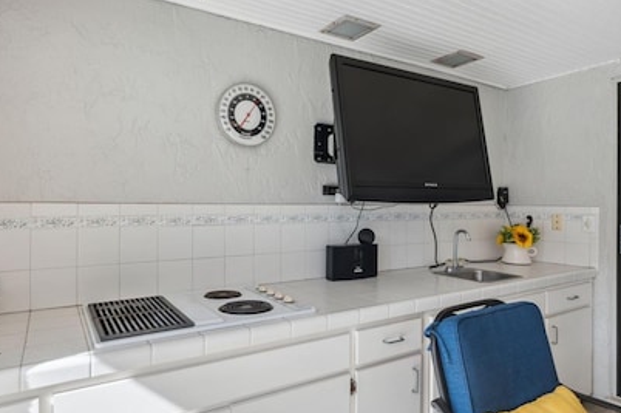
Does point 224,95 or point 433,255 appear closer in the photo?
point 224,95

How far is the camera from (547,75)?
10.4 ft

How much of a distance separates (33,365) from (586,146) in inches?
133

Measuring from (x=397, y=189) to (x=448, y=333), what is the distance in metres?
0.97

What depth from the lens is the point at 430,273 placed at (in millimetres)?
2698

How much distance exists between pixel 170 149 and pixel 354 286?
1.15 metres

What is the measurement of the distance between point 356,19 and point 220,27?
720 millimetres

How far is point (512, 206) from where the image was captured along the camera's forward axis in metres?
3.46

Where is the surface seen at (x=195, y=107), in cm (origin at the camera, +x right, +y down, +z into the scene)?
(-57, -49, 210)

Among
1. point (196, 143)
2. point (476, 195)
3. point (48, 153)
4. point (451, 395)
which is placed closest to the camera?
point (451, 395)

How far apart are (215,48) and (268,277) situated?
122 centimetres

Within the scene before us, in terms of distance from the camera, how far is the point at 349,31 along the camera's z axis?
2.43 meters

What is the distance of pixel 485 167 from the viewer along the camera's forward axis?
2.56 m

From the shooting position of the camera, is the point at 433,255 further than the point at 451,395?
Yes

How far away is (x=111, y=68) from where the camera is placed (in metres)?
1.89

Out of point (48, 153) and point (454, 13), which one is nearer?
point (48, 153)

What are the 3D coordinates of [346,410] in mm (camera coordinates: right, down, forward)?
(146, 820, 1711)

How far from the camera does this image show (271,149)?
7.66ft

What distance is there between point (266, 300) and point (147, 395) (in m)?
0.63

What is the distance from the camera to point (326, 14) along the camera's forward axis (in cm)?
220

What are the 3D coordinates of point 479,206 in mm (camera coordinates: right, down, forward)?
(1322, -3, 3307)

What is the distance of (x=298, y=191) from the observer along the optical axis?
2435 millimetres

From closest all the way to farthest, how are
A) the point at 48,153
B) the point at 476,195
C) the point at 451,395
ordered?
the point at 451,395
the point at 48,153
the point at 476,195
